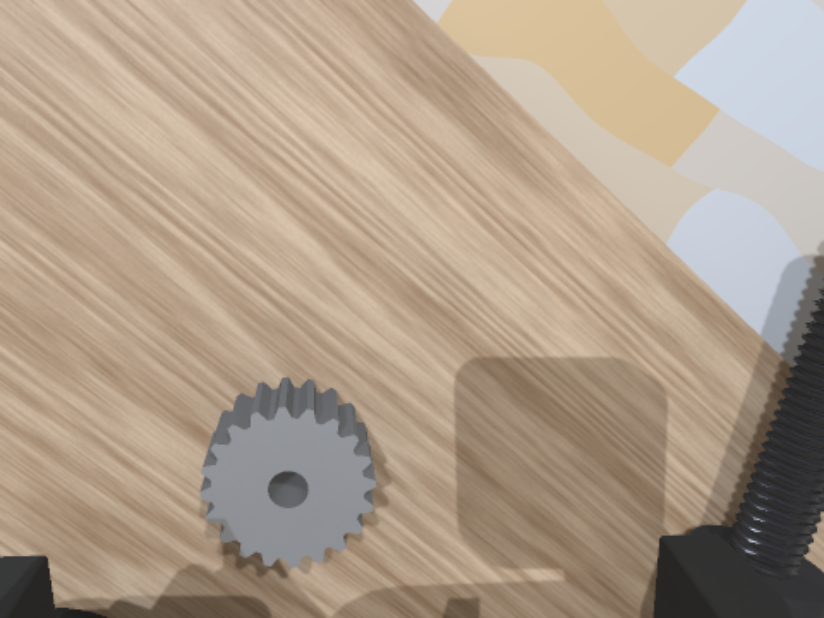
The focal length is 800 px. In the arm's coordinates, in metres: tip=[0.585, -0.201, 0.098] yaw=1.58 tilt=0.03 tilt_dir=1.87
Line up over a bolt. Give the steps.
Bolt: pixel (817, 421)
Spot straight below the gripper: (338, 385)
Gap right in the image ≈ 0.100 m
Gap up in the image ≈ -0.005 m
Image right, in the arm's axes = (cos(yaw), sin(yaw)) = (cos(1.58), sin(1.58)) = (-0.009, 1.000)
Image up, in the arm's axes = (-sin(yaw), cos(yaw)) = (-1.000, -0.009)
Move = gap right × image right + gap up × image up = 0.100 × (-0.009, 1.000) + (-0.005) × (-1.000, -0.009) = (0.004, 0.100) m
Goal = tip + move = (0.585, -0.201) + (0.004, 0.100) = (0.589, -0.101) m
Distance to move = √(0.004² + 0.100²) = 0.100 m
Already lined up (within 0.02 m)? 0.100 ≥ 0.02, so no
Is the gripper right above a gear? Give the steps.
Gear: pixel (287, 500)
Spot straight below the gripper: (338, 385)
Gap right in the image ≈ -0.012 m
Gap up in the image ≈ -0.020 m
Image right, in the arm's axes = (cos(yaw), sin(yaw)) = (cos(1.58), sin(1.58)) = (-0.009, 1.000)
Image up, in the arm's axes = (-sin(yaw), cos(yaw)) = (-1.000, -0.009)
Move = gap right × image right + gap up × image up = -0.012 × (-0.009, 1.000) + (-0.020) × (-1.000, -0.009) = (0.020, -0.012) m
Goal = tip + move = (0.585, -0.201) + (0.020, -0.012) = (0.605, -0.213) m
Distance to move = √(0.020² + (-0.012)²) = 0.023 m
Lined up (within 0.02 m)? 0.023 ≥ 0.02, so no
